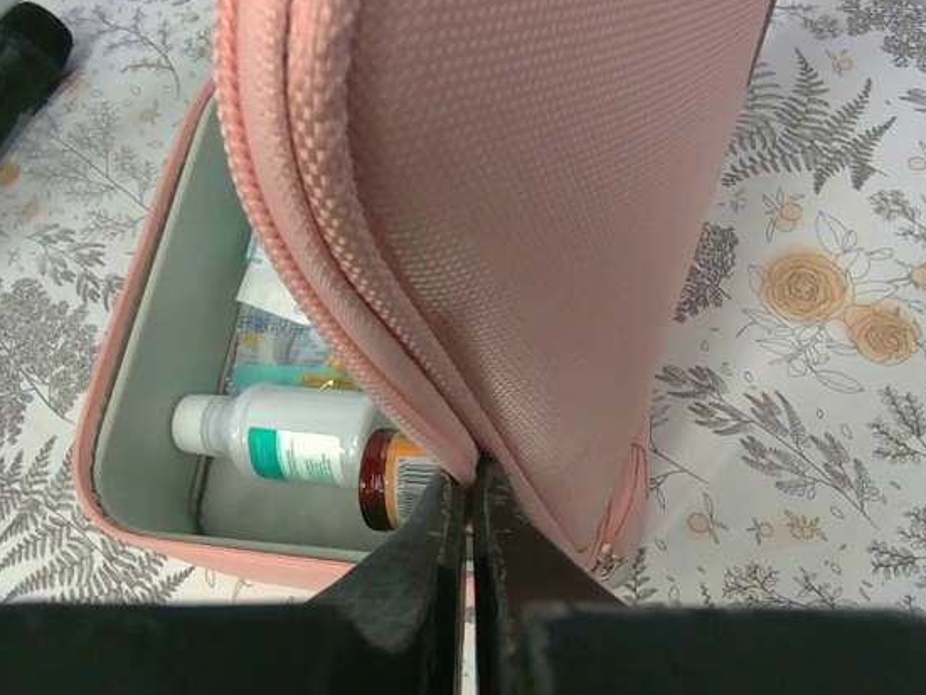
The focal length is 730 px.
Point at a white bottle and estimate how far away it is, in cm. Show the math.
Location: (290, 431)
Opposite edges: (267, 478), (278, 386)
Size in pixels = sqrt((278 - 267)^2 + (478 - 386)^2) = 93 px
Physical size: about 4.2 cm
Distance from the camera = focal length * physical size / size in pixels = 730 * 4.2 / 93 = 33.0 cm
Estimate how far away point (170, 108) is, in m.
0.487
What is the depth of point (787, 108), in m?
0.389
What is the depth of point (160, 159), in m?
0.470
